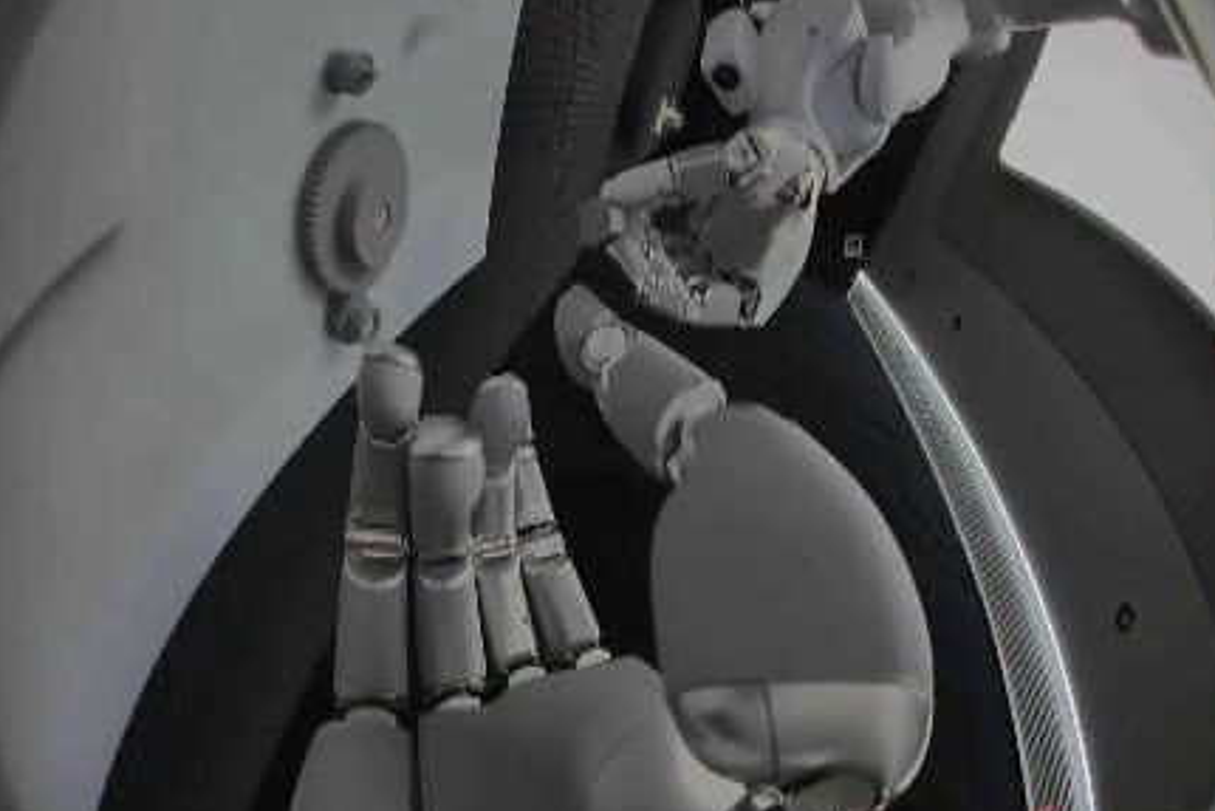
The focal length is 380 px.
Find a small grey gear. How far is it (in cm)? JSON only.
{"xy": [354, 187], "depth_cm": 11.5}
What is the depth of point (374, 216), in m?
0.127
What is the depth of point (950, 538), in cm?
116.7
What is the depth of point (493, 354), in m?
0.404
